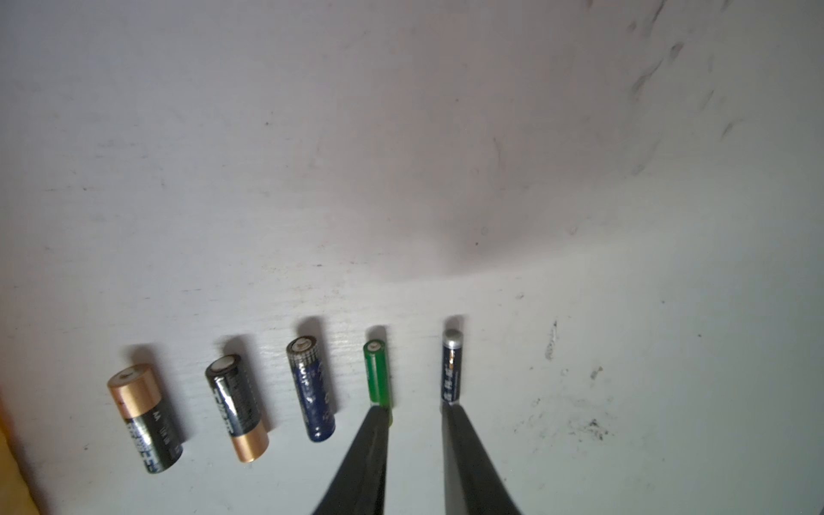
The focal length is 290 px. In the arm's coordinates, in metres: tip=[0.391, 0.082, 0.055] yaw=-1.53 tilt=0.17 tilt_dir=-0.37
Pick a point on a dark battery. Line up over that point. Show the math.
Dark battery: pixel (301, 351)
Going straight down, the gripper lands at: (406, 340)
Error right in the picture ≈ -0.045 m
Error up in the picture ≈ 0.004 m
Picture right, in the arm's axes = (cos(yaw), sin(yaw)) = (cos(-1.53), sin(-1.53)) = (0.041, -0.999)
Picture up, in the arm's axes = (-sin(yaw), cos(yaw)) = (0.999, 0.041)
Move = error right × picture right + error up × picture up = -0.045 × (0.041, -0.999) + 0.004 × (0.999, 0.041) = (0.002, 0.045) m
Target = tip + move = (0.391, 0.082) + (0.002, 0.045) = (0.393, 0.127) m
Distance to move = √(0.002² + 0.045²) = 0.045 m
Already lined up (within 0.02 m)? 0.045 ≥ 0.02, so no
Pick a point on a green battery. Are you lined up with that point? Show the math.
Green battery: pixel (376, 346)
Going straight down, the gripper lands at: (406, 340)
Error right in the picture ≈ -0.014 m
Error up in the picture ≈ 0.002 m
Picture right, in the arm's axes = (cos(yaw), sin(yaw)) = (cos(-1.53), sin(-1.53)) = (0.041, -0.999)
Picture up, in the arm's axes = (-sin(yaw), cos(yaw)) = (0.999, 0.041)
Move = error right × picture right + error up × picture up = -0.014 × (0.041, -0.999) + 0.002 × (0.999, 0.041) = (0.001, 0.014) m
Target = tip + move = (0.391, 0.082) + (0.001, 0.014) = (0.392, 0.096) m
Distance to move = √(0.001² + 0.014²) = 0.014 m
Lined up (within 0.02 m)? 0.014 < 0.02, so yes
